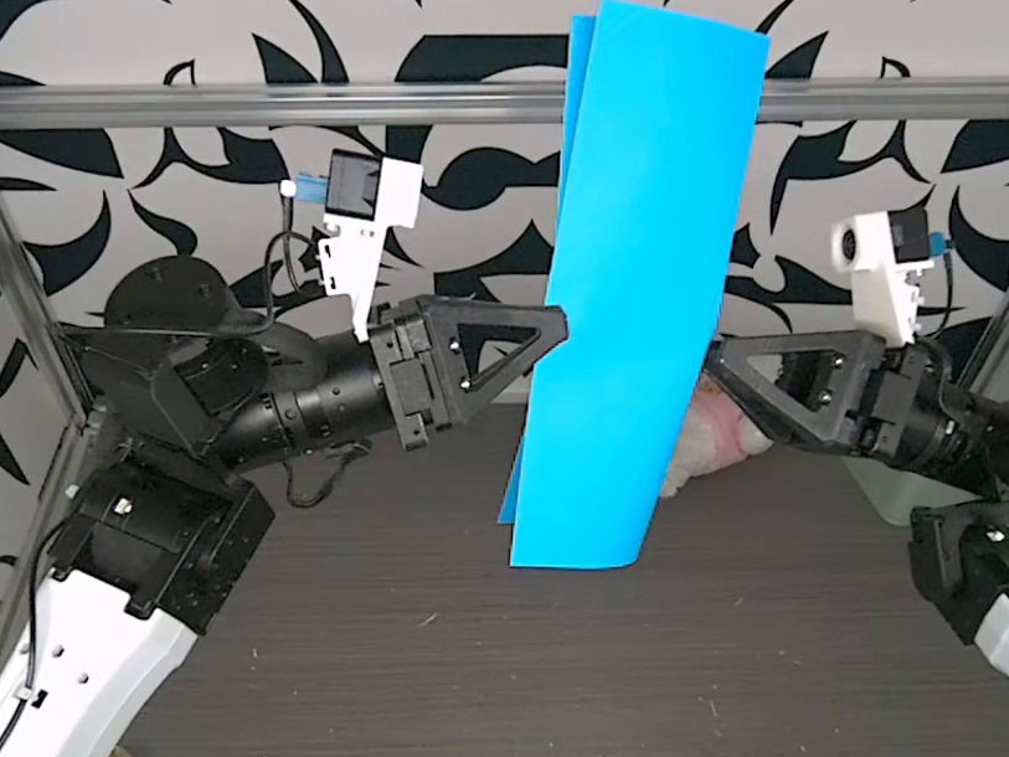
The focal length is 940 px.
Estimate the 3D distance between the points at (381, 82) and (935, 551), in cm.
69.6
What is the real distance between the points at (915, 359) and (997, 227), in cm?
70.5
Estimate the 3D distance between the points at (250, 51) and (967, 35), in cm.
69.4
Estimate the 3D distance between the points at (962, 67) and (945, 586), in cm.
64.5
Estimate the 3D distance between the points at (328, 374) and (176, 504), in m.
0.098
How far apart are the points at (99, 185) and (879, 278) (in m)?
0.832
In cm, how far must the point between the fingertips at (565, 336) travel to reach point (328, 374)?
12.9
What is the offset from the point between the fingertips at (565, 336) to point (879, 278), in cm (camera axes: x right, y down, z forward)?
18.2, -3.8, 3.0
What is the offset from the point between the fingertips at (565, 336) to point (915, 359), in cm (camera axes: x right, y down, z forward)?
18.9, 1.2, 0.0
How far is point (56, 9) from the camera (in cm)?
87.6
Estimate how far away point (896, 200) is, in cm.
104.0
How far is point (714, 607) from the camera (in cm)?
102.8
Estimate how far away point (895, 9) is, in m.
0.890
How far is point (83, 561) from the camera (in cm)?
44.5
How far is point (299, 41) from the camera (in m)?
0.907
